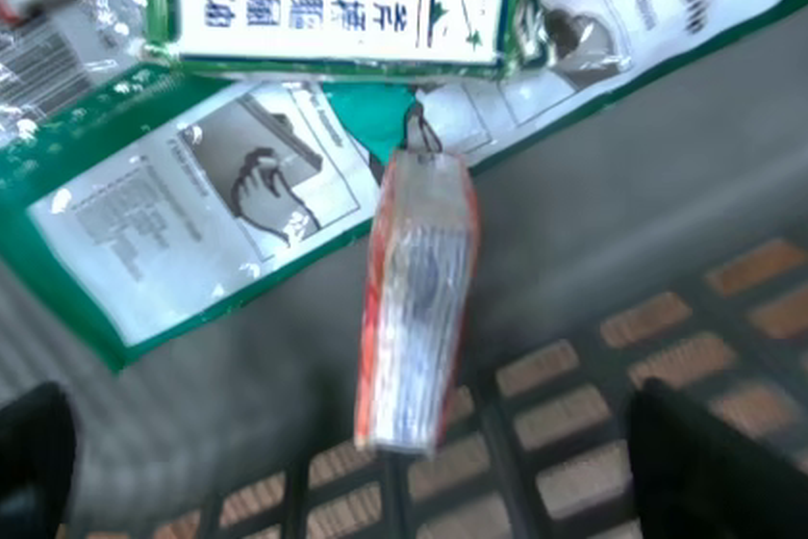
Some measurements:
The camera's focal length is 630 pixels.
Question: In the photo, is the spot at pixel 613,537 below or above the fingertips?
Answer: below

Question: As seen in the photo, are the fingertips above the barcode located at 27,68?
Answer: no

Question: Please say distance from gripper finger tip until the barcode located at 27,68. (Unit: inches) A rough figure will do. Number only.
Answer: 6

